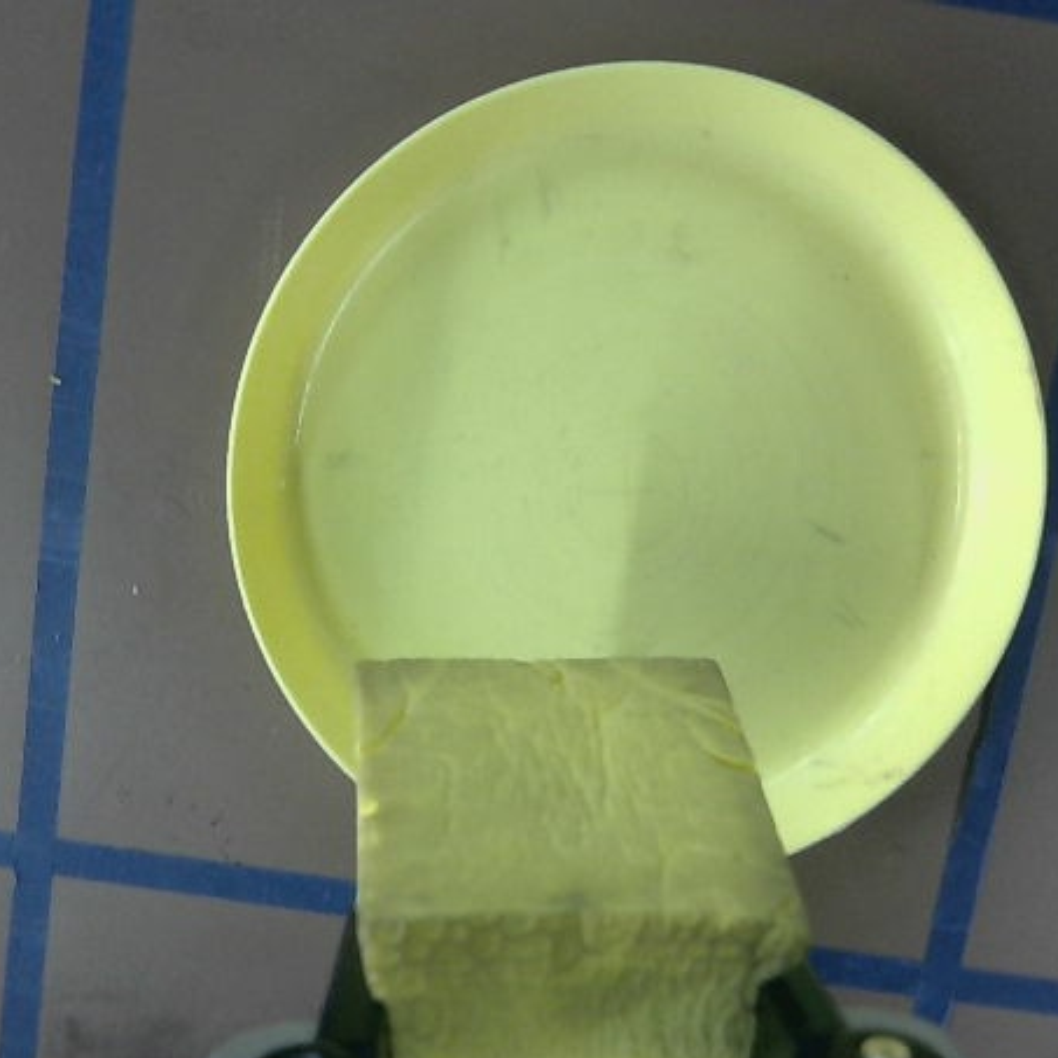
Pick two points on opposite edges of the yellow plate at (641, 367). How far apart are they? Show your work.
Real span ≈ 18.3 cm
Opposite edges: (246, 370), (1040, 509)
Apparent span = √((1040 - 246)² + (509 - 370)²) = 806 px
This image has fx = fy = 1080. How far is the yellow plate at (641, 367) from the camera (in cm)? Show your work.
Distance from the camera = focal length × real span / apparent span = 1080 × 18.3 / 806 = 24.5 cm
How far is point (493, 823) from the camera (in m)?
0.135
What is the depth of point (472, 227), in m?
0.249
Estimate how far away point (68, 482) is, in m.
0.264
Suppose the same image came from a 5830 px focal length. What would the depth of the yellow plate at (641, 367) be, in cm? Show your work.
Distance from the camera = focal length × real span / apparent span = 5830 × 18.3 / 806 = 132.4 cm
